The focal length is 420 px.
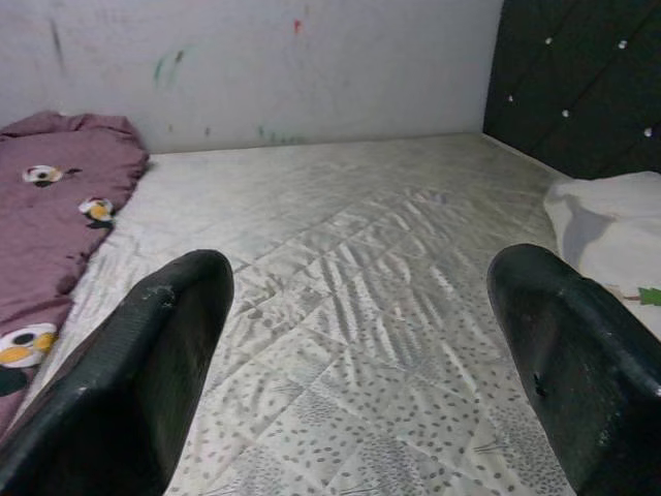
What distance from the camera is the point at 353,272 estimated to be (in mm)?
755

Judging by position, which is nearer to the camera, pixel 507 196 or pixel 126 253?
pixel 126 253

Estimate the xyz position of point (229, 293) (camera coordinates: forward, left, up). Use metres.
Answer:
(0.105, 0.026, -0.011)

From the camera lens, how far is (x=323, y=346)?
1.933 ft

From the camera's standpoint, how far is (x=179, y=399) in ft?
0.25

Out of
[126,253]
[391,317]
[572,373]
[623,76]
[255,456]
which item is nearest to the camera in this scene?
[572,373]

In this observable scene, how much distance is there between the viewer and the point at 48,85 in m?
1.24

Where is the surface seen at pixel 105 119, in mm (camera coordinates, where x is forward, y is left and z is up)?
(1262, 684, 395)

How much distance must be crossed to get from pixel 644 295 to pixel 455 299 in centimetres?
25.7

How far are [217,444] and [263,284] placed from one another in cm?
30.5

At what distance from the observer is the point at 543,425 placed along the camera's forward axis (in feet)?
0.27

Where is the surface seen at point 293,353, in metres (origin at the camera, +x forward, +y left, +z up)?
(0.578, 0.053, -0.143)

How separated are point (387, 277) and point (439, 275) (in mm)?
93

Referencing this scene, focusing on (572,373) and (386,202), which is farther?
(386,202)

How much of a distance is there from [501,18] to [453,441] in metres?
1.36

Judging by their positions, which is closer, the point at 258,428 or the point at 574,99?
the point at 258,428

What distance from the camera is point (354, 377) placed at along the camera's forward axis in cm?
53.9

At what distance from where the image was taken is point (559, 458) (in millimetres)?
76

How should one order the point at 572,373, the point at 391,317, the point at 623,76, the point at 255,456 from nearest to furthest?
the point at 572,373 → the point at 255,456 → the point at 391,317 → the point at 623,76

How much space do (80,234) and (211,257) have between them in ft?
2.95

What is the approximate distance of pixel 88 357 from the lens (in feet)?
0.20

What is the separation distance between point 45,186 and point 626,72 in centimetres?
141.2

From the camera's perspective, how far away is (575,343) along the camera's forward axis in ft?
0.22
